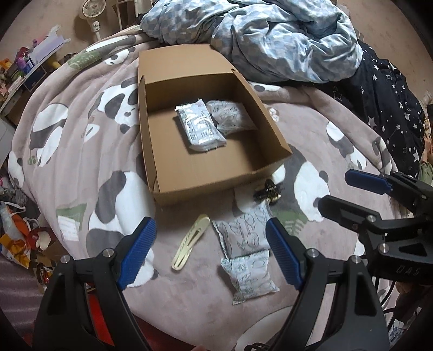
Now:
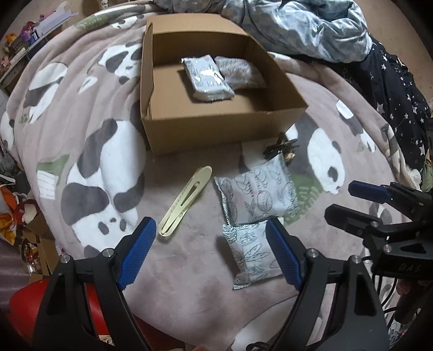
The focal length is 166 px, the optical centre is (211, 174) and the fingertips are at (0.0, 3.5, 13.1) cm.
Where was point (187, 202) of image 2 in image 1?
[192, 243]
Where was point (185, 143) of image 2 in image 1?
[186, 198]
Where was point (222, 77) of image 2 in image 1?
[214, 125]
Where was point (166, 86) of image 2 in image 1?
[164, 136]
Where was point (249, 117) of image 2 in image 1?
[238, 178]
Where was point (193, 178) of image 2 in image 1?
[195, 225]
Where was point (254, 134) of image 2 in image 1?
[244, 181]
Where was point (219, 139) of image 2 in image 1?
[214, 191]
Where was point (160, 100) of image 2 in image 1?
[160, 152]
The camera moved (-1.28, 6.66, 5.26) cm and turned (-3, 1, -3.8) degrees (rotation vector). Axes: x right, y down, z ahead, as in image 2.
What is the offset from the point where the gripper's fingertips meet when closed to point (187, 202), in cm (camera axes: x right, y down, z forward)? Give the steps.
Match in image 1: (192, 243)
Lens distortion: too large to triangulate
Depth ≈ 23.3 cm
Right of the camera = (x - centre x) * depth / focal length = (187 - 211) * 23.3 / 166 = -3.4 cm
Down from the camera = (y - centre y) * depth / focal length = (202 - 174) * 23.3 / 166 = 3.9 cm
Offset = (right, down, depth) - fingertips = (-3.4, 3.9, 23.3) - (0.0, 3.5, 13.1) = (-3.4, 0.4, 10.2) cm
Would the fingertips close on that exact spot? no
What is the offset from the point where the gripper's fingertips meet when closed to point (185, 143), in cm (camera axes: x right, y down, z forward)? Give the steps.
Match in image 1: (186, 198)
Lens distortion: small
Corrected for the turn = (186, 198) rotated by (3, -1, 3.8) degrees = (182, 187)
Parallax in y = 187 - 143 = 44 px
Pixels from centre = 187 - 174 = 13 px
Depth = (focal length * move down - pixels from centre * move ahead) / parallax = (166 * 6.66 - 13 * 5.26) / 44 = (1105.56 - 68.38) / 44 = 1037.18 / 44 = 23.6 cm
Right of the camera = (x - centre x) * depth / focal length = (185 - 211) * 23.6 / 166 = -3.7 cm
Down from the camera = (y - centre y) * depth / focal length = (143 - 174) * 23.6 / 166 = -4.4 cm
Offset = (right, down, depth) - fingertips = (-3.7, -4.4, 23.6) - (0.0, 3.5, 13.1) = (-3.7, -7.9, 10.5) cm
Would the fingertips close on that exact spot? no
